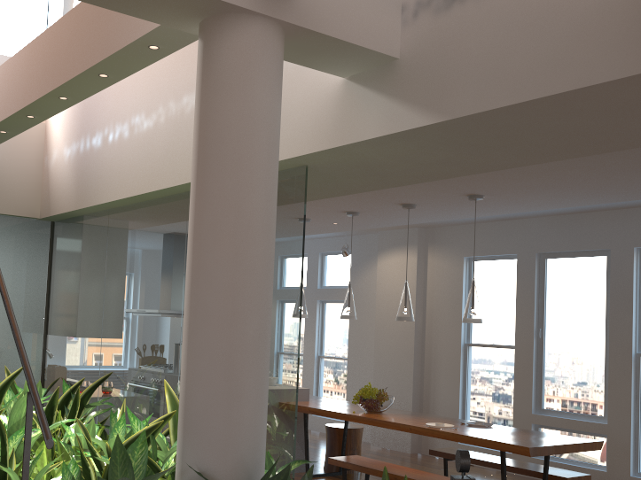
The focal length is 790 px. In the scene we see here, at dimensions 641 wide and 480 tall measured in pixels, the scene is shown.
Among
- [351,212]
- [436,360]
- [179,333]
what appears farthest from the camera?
[436,360]

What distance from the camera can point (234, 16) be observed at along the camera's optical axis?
2.87 m

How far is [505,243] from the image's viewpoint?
8690 mm

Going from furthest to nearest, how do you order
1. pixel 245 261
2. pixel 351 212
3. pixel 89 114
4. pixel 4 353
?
1. pixel 351 212
2. pixel 4 353
3. pixel 89 114
4. pixel 245 261

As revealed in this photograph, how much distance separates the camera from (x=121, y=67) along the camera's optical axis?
394cm

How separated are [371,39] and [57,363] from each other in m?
4.36

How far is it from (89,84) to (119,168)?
1229mm

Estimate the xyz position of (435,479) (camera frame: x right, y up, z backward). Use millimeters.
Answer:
(837, -1743, -5684)

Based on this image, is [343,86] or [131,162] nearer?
[343,86]

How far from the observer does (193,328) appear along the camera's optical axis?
278 centimetres

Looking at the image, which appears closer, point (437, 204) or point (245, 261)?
point (245, 261)

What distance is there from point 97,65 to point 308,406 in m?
4.28

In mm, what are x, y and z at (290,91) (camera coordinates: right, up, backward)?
(-149, 727, -3891)

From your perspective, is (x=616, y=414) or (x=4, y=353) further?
(x=616, y=414)

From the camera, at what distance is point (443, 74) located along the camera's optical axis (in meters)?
3.10

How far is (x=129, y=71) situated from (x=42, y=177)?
3.00 meters

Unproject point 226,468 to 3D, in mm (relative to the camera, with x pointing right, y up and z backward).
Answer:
(-327, -798, -2695)

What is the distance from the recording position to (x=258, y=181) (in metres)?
2.84

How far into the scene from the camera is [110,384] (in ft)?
18.2

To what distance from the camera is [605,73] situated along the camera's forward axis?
255 centimetres

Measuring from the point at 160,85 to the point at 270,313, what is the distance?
2616mm

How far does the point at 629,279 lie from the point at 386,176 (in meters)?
4.25

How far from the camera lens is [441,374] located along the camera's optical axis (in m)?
9.19
